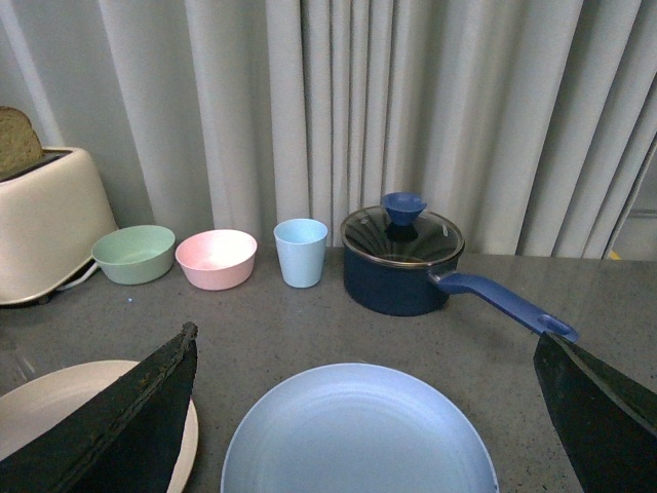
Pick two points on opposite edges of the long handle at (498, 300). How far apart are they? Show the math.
Actual size ≈ 15.7 cm
Edges: (443, 275), (578, 336)
Apparent size = √((578 - 443)² + (336 - 275)²) = 148 px
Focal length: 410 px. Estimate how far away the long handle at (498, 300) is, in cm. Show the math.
Depth = focal length · actual size / apparent size = 410 · 15.7 / 148 = 43.5 cm
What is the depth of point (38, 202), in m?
0.527
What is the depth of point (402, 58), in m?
0.538
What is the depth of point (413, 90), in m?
0.575
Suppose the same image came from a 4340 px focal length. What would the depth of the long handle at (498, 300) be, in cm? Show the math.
Depth = focal length · actual size / apparent size = 4340 · 15.7 / 148 = 460.4 cm
